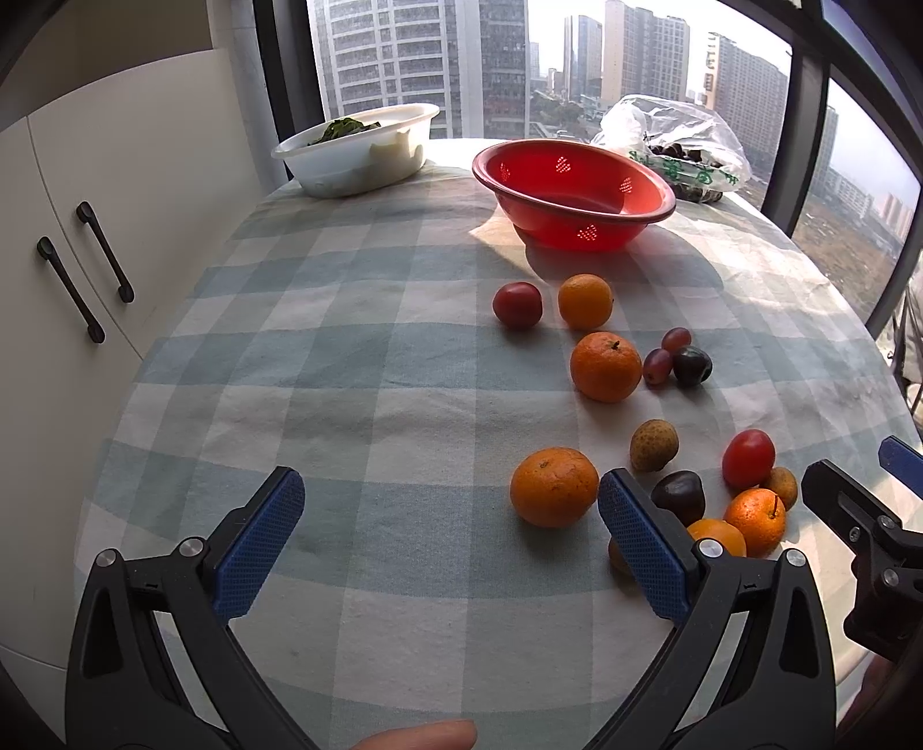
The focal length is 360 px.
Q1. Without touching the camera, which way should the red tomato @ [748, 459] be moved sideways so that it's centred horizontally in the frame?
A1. left

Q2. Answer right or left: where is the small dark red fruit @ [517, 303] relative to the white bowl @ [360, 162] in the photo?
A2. right

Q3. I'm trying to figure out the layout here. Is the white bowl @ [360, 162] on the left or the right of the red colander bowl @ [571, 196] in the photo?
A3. left

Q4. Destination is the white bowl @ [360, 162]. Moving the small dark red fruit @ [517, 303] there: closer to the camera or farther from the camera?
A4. farther

